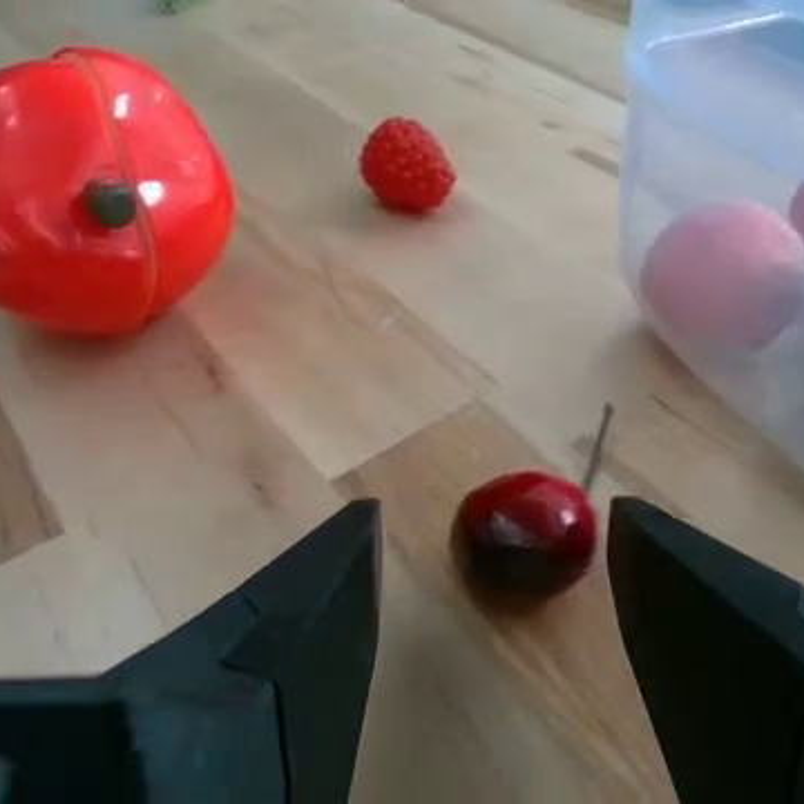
To bring the tomato at pixel column 83, row 159 horizontally closer to the strawberry at pixel column 405, row 164, is moving it leftward in the image the wrong way? Answer: yes
If this photo were turned upside down, which would then appear higher in it: the cherry at pixel column 523, row 532 or the tomato at pixel column 83, row 159? Answer: the cherry
Suppose the cherry at pixel column 523, row 532 and a cup placed at the exact middle of the image trade positions. Which way does the cherry at pixel column 523, row 532 travel, left or right? Answer: left
Judging sizes from this photo as if everything were the same distance away, would you underestimate or overestimate the size of the cherry at pixel column 523, row 532 relative to the strawberry at pixel column 405, row 164? Answer: overestimate
Does a band rising from the image's bottom edge touch the strawberry at pixel column 405, row 164 before it touches the cherry at pixel column 523, row 532? Answer: no
Which side of the image is free of the tomato at pixel column 83, row 159, right or left? Answer: right
